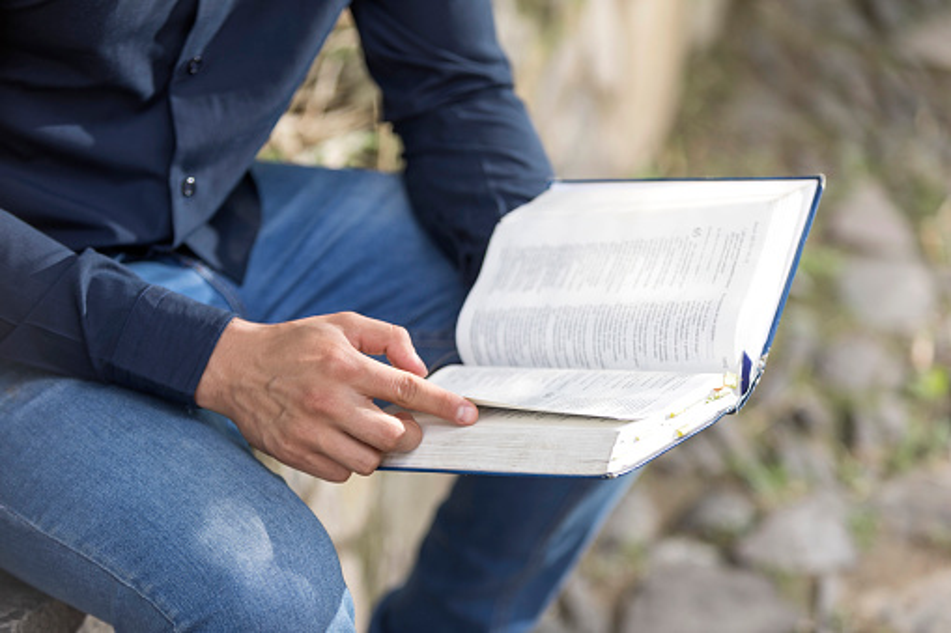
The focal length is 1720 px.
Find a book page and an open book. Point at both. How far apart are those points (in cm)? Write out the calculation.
Book page: at (617, 288), depth ≈ 115.5 cm
Open book: at (619, 322), depth ≈ 113.0 cm
Difference in the image plane ≈ 2.2 cm
Depth difference = 115.5 − 113.0 = 2.5 cm
Distance = √(difference in the image plane² + depth difference²) = √(2.2² + 2.5²) = 3.3 cm
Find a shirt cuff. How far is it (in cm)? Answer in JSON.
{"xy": [167, 344], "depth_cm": 108.4}
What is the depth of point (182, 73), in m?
1.210
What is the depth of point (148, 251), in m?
1.244
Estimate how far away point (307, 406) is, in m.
1.054
